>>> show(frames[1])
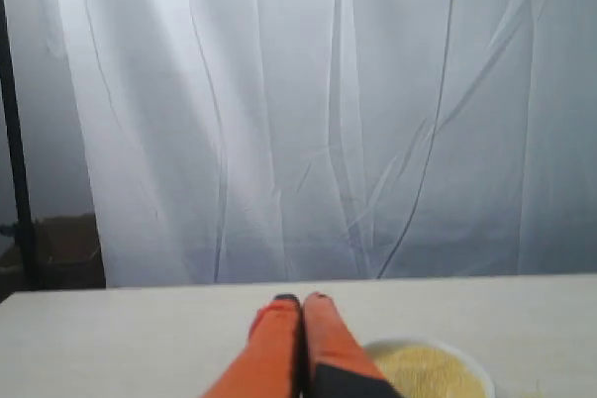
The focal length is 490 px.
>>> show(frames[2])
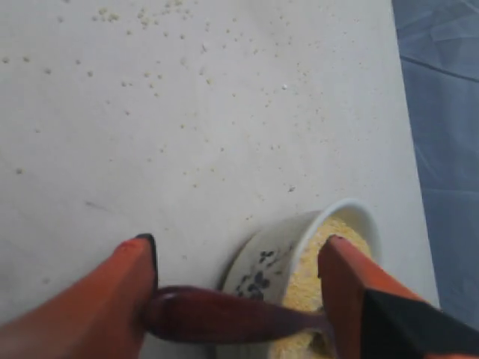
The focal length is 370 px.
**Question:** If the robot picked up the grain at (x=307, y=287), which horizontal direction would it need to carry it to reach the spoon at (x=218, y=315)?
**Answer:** left

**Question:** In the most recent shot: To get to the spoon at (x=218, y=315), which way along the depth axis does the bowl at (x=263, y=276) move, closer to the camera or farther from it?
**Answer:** closer

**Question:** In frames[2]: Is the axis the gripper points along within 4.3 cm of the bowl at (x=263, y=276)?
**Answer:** yes

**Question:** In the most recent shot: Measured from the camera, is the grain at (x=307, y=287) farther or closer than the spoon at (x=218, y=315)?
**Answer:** farther

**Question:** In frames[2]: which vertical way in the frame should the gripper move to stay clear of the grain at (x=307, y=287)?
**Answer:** up

